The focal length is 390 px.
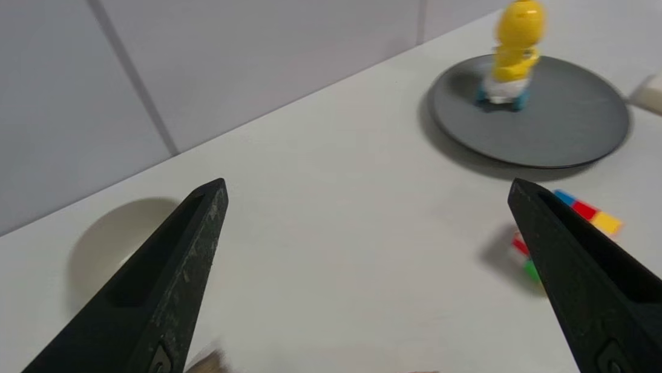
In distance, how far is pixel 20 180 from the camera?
0.418 m

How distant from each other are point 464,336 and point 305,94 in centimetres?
38.3

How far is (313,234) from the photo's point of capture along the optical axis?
1.314 ft

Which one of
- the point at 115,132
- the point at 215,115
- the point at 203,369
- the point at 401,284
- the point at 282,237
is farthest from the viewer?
the point at 215,115

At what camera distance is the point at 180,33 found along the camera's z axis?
16.50 inches

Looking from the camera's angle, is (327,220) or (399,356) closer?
(399,356)

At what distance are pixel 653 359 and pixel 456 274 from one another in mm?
299

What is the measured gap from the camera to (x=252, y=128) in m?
0.528

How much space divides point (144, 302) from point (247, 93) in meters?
0.462

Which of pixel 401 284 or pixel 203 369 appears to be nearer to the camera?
pixel 203 369

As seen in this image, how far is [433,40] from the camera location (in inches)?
24.75

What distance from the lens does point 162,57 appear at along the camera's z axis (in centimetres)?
42.3

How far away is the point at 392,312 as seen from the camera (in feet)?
1.100

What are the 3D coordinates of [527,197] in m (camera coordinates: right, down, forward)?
(0.055, 0.003, 0.108)

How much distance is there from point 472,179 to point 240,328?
28.3cm

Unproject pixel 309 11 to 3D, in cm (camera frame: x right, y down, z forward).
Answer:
(-2.6, -21.7, 48.7)

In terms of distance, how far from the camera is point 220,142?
51.4 centimetres
